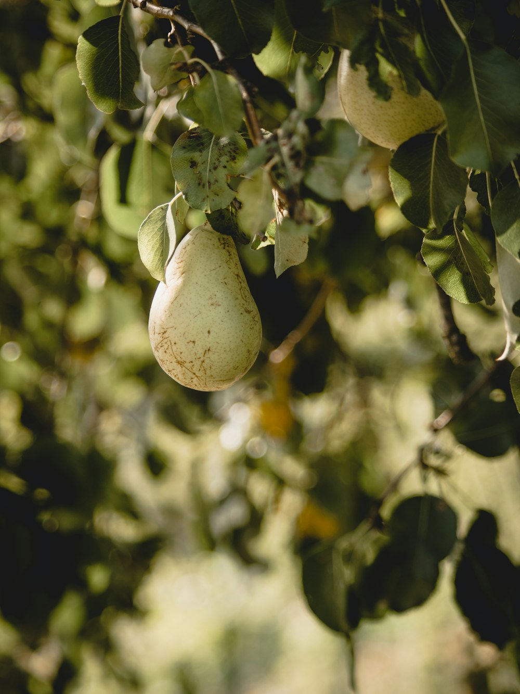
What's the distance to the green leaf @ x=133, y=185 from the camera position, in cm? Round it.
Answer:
71 cm
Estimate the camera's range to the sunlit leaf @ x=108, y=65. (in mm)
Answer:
530 mm
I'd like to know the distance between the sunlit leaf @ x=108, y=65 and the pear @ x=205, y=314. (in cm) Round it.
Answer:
15 cm
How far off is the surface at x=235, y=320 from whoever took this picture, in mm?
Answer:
520 mm
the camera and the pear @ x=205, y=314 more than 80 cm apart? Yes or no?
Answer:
no
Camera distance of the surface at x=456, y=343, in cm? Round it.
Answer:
66 cm
